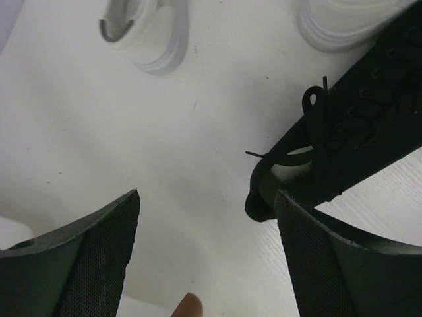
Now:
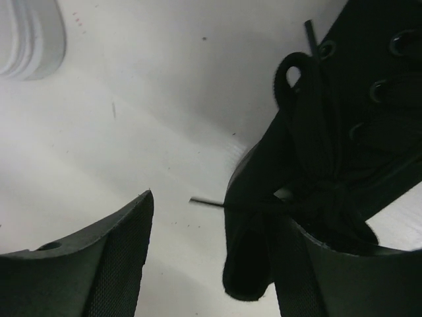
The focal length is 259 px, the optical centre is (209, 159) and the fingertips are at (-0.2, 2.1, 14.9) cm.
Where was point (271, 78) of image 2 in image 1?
[301, 98]
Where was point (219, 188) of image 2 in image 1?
[248, 171]
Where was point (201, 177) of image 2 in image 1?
[237, 162]
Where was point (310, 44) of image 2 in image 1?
[324, 88]
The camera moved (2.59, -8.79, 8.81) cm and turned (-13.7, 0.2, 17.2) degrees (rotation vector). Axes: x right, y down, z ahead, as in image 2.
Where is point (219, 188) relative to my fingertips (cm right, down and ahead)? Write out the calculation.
Same point in image 1: (248, 171)
Lens distortion: small
Without the rotation = (248, 171) rotated by (13.7, -0.2, -17.2) degrees = (240, 97)
Parallax in y = 97 - 188 = -91 px
Pixels from centre = 97 - 159 = -62 px
Depth = (focal length * move down - pixels from centre * move ahead) / parallax = (259 * (-8.79) - (-62) * 8.81) / (-91) = (-2276.61 - (-546.22)) / (-91) = -1730.39 / (-91) = 19.0 cm
Right of the camera = (x - centre x) * depth / focal length = (219 - 209) * 19.0 / 259 = 0.7 cm
Down from the camera = (y - centre y) * depth / focal length = (188 - 159) * 19.0 / 259 = 2.1 cm
Offset = (right, down, depth) - fingertips = (0.7, 2.1, 19.0) - (-0.2, 2.1, 14.9) = (0.9, 0.0, 4.1) cm
Would the fingertips close on that exact spot? no
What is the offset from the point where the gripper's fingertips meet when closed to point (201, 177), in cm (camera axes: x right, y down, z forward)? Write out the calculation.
Same point in image 1: (237, 162)
Lens distortion: small
Without the rotation = (237, 162) rotated by (13.7, -0.2, -17.2) degrees = (227, 91)
Parallax in y = 91 - 177 = -86 px
Pixels from centre = 91 - 159 = -68 px
Depth = (focal length * move down - pixels from centre * move ahead) / parallax = (259 * (-8.79) - (-68) * 8.81) / (-86) = (-2276.61 - (-599.08)) / (-86) = -1677.53 / (-86) = 19.5 cm
Right of the camera = (x - centre x) * depth / focal length = (201 - 209) * 19.5 / 259 = -0.6 cm
Down from the camera = (y - centre y) * depth / focal length = (177 - 159) * 19.5 / 259 = 1.4 cm
Offset = (right, down, depth) - fingertips = (-0.6, 1.4, 19.5) - (-0.2, 2.1, 14.9) = (-0.4, -0.7, 4.6) cm
Would the fingertips close on that exact spot? no
